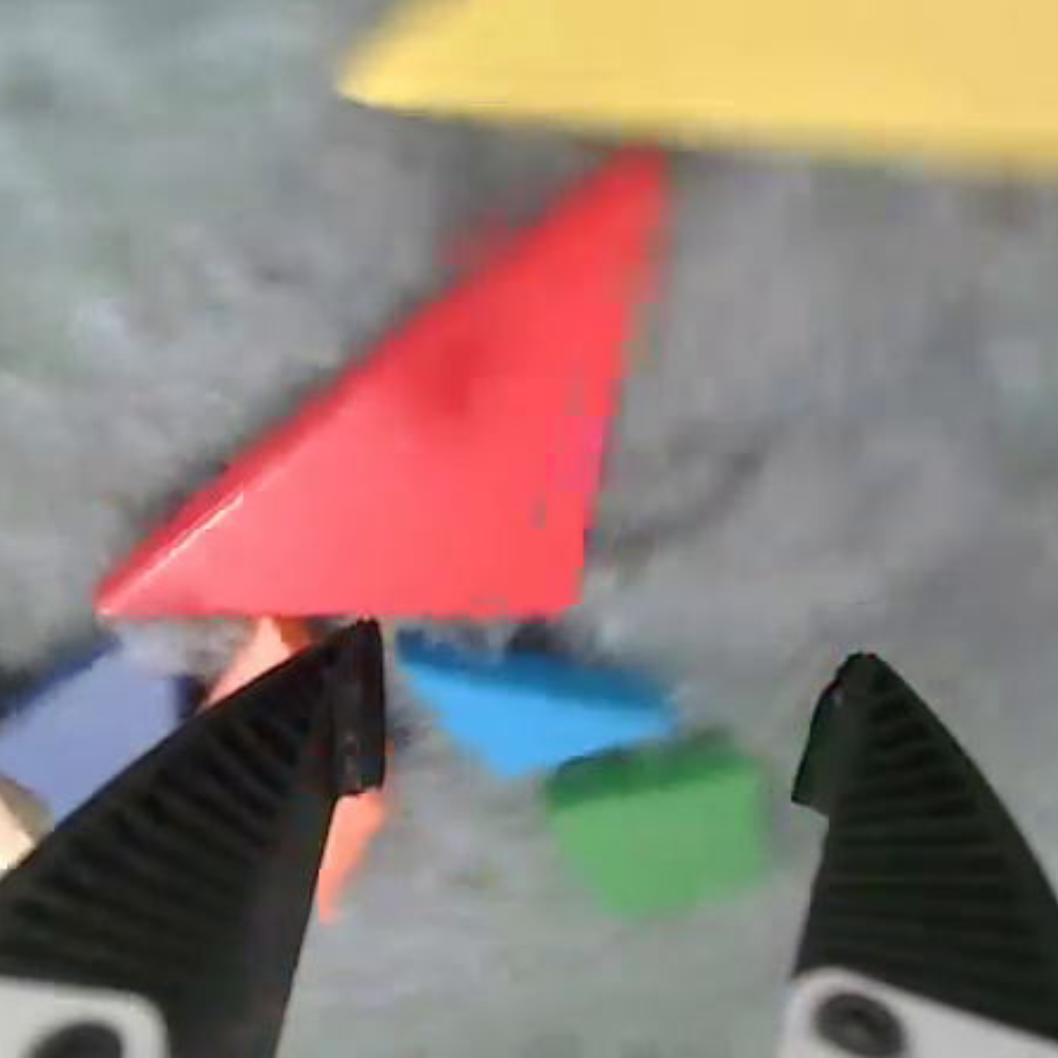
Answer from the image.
For the red triangle at (428, 485) versus the blue triangle at (530, 714) in the camera frame, the vertical direction is up.
To reach the blue triangle at (530, 714), the large yellow triangle at (981, 43) would have to move horizontally in the image, toward the left.
Vertical direction in the photo, the blue triangle at (530, 714) to the large yellow triangle at (981, 43): up.
For the large yellow triangle at (981, 43) to get to the green square at (660, 827), it must be dragged across the image to the left.
the on-screen vertical direction for getting the green square at (660, 827) to the red triangle at (428, 485) is up
